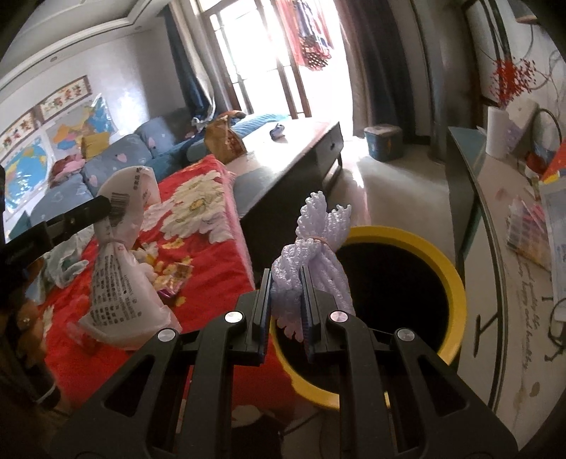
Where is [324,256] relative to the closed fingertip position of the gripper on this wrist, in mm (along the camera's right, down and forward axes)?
(28, -14, 22)

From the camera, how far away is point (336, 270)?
0.145 m

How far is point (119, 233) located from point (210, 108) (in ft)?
9.256

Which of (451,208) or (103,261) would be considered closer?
(103,261)

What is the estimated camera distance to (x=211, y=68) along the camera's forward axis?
2.209 metres

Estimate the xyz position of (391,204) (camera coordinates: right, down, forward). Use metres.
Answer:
(0.638, -0.120, 1.173)

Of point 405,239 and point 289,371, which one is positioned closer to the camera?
point 289,371

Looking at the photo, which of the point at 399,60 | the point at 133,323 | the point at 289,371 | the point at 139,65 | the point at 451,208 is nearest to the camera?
the point at 133,323

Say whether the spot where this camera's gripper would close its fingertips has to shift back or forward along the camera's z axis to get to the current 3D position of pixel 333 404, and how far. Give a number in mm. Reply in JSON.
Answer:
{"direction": "forward", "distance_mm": 23}

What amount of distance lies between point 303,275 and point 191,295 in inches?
7.33

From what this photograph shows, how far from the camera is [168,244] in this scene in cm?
35.7

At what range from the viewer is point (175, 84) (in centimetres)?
259.9

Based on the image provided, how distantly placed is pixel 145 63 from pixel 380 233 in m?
3.949

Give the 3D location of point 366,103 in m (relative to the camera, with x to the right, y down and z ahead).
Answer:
(0.742, -1.084, 1.622)

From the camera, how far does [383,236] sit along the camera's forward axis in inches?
12.49

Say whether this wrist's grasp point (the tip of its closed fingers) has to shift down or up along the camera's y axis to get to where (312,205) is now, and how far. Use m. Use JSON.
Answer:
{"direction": "up", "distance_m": 0.055}

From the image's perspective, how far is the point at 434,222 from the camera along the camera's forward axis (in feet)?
3.128

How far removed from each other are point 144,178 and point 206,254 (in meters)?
0.155

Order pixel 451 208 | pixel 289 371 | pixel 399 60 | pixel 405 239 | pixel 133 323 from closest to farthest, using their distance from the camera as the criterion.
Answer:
1. pixel 133 323
2. pixel 289 371
3. pixel 405 239
4. pixel 451 208
5. pixel 399 60

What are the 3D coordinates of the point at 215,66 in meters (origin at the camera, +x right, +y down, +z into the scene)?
(-0.884, -2.097, 2.234)

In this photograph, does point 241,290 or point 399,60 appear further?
point 399,60

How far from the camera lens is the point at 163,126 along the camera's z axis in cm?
255.8

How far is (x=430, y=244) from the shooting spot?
267mm

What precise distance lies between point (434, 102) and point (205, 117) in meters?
2.537

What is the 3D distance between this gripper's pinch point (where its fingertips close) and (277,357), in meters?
0.089

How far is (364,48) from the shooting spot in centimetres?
126.4

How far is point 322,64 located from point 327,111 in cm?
72.7
